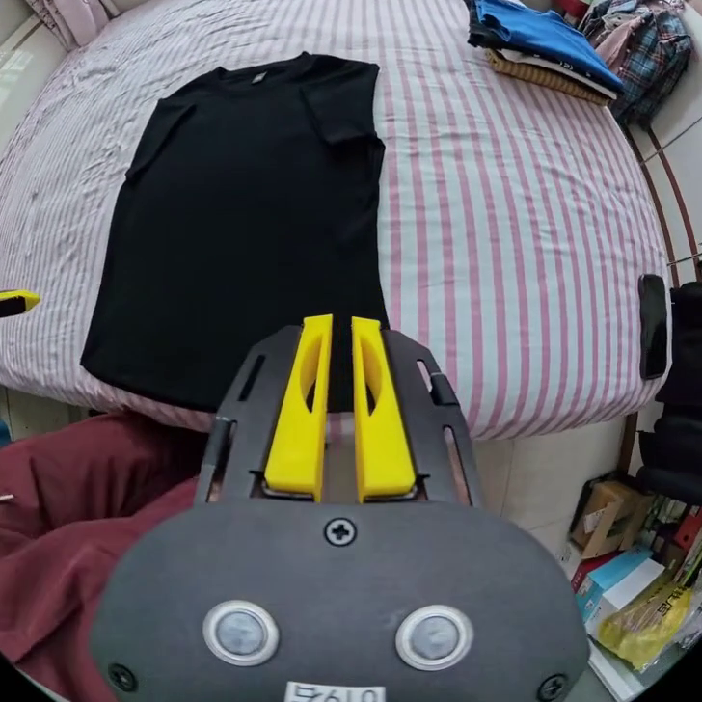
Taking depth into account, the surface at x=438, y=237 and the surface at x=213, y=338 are 35.5 centimeters apart.
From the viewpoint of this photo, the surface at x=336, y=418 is 34.4 centimeters away.
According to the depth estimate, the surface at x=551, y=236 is 33.7 centimeters from the camera.
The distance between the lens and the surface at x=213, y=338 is 35.6 centimeters.
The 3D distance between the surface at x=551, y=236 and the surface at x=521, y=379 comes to 23.3 centimeters.
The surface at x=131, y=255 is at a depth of 36.5 centimeters.
